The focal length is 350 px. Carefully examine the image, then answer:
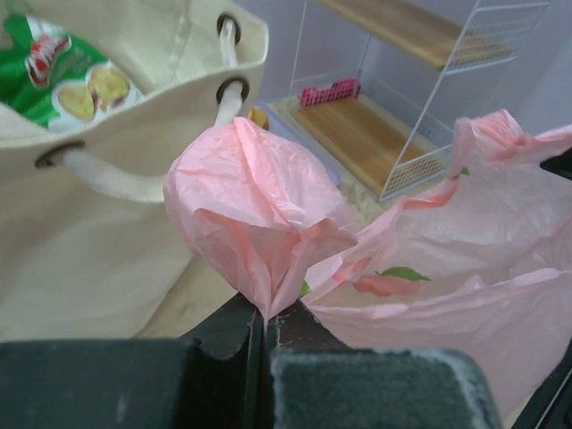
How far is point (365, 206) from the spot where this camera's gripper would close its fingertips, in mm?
497

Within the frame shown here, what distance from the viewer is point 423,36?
0.517m

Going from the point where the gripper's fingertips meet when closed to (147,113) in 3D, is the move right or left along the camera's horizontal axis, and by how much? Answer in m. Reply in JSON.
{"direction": "left", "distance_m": 0.083}

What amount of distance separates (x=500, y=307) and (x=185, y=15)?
1.195 feet

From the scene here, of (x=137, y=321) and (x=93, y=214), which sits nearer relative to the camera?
(x=93, y=214)

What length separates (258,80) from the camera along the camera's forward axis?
0.271 meters

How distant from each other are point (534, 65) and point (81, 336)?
2.626 ft

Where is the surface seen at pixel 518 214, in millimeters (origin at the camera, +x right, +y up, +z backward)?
(152, 2, -231)

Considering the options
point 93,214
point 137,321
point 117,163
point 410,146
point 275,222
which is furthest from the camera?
point 410,146

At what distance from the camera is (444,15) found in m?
0.672

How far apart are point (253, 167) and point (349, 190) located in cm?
56.9

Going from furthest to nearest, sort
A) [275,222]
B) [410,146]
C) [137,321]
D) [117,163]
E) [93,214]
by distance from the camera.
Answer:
[410,146] → [137,321] → [93,214] → [117,163] → [275,222]

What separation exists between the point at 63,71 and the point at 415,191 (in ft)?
1.891

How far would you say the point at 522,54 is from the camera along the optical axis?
62.3cm

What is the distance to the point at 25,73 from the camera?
26.8cm

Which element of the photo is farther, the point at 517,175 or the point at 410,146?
the point at 410,146

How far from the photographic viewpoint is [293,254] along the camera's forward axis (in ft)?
0.292

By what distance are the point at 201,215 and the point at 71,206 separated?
0.747 ft

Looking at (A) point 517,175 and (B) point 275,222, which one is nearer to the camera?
(B) point 275,222

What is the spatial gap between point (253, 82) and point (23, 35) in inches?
9.13

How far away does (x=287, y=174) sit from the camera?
0.092 meters

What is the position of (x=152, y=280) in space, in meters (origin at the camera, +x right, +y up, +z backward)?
(-0.144, -0.065, -0.359)

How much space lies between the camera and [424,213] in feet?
0.865

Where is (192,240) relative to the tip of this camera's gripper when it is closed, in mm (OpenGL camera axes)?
(-17, 19, 61)

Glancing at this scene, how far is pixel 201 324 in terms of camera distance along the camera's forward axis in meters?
0.088

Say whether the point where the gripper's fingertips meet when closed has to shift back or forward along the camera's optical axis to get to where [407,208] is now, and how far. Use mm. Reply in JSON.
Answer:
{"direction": "forward", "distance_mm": 119}

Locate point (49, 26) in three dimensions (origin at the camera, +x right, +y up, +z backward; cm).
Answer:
(-23.3, 18.4, -33.1)
